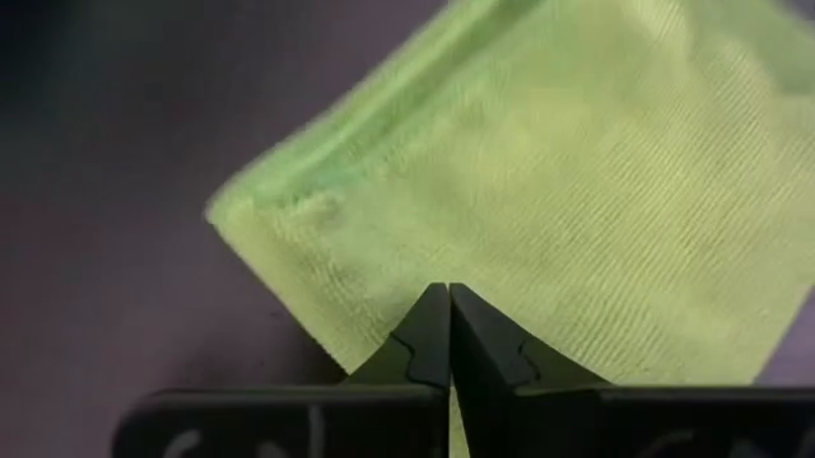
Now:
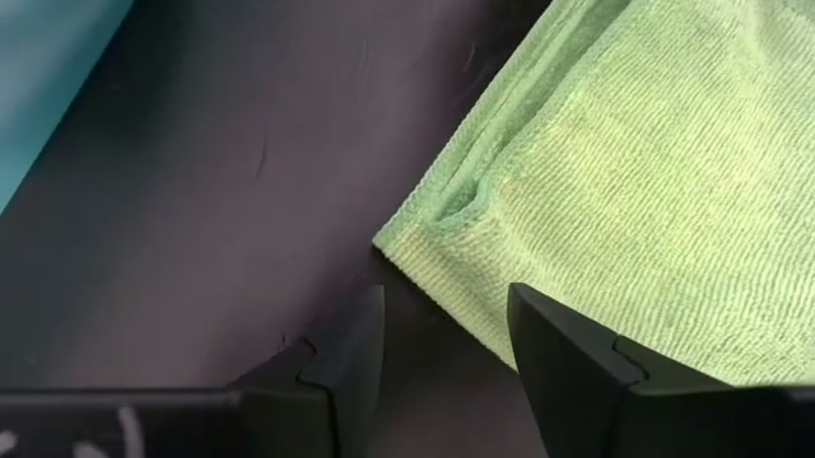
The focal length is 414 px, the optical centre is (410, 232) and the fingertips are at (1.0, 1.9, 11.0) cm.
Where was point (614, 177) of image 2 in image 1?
[508, 187]
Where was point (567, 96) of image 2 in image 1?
[466, 88]
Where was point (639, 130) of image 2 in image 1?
[547, 139]
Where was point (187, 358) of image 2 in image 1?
out of view
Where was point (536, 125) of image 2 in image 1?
[425, 119]
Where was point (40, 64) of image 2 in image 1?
out of view
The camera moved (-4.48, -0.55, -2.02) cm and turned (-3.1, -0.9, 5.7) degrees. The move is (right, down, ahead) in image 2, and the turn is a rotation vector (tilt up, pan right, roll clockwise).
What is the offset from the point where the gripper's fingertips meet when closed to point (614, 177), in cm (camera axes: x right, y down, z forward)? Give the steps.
Match in image 1: (508, 187)
Lens distortion: small
Corrected for the turn = (508, 187) rotated by (3.1, 0.9, -5.7) degrees = (510, 154)
Disparity in x = 510 - 614 = -104 px
Pixels from centre = 510 - 410 = 100 px
Depth = (focal length × move right - pixels from centre × move ahead) / disparity = (414 × (-4.48) - 100 × (-2.02)) / (-104) = (-1854.72 - (-202)) / (-104) = -1652.72 / (-104) = 15.9 cm
Right of the camera = (x - centre x) × depth / focal length = (614 - 410) × 15.9 / 414 = 7.8 cm
Down from the camera = (y - centre y) × depth / focal length = (177 - 232) × 15.9 / 414 = -2.1 cm
From the fingertips = (right, down, depth) - fingertips = (7.8, -2.1, 15.9) - (1.0, 1.9, 11.0) = (6.8, -4.0, 4.9) cm
Between the fingers? no
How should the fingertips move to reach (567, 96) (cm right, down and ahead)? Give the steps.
Match in image 1: (466, 88)
Lens distortion: small
Corrected for the turn = (466, 88) rotated by (3.1, 0.9, -5.7) degrees = (458, 57)
Disparity in x = 458 - 567 = -109 px
Pixels from centre = 458 - 410 = 48 px
Depth = (focal length × move right - pixels from centre × move ahead) / disparity = (414 × (-4.48) - 48 × (-2.02)) / (-109) = (-1854.72 - (-96.96)) / (-109) = -1757.76 / (-109) = 16.1 cm
Right of the camera = (x - centre x) × depth / focal length = (567 - 410) × 16.1 / 414 = 6.1 cm
Down from the camera = (y - centre y) × depth / focal length = (96 - 232) × 16.1 / 414 = -5.3 cm
From the fingertips = (right, down, depth) - fingertips = (6.1, -5.3, 16.1) - (1.0, 1.9, 11.0) = (5.1, -7.2, 5.1) cm
Between the fingers? no
